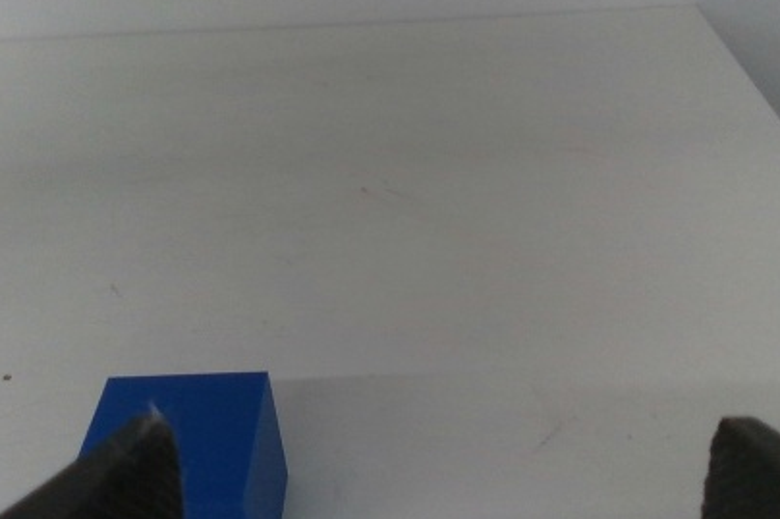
Is the blue cube @ 215,454 at a distance of less than 0.1 m from the tips of the gripper fingers?
Answer: no
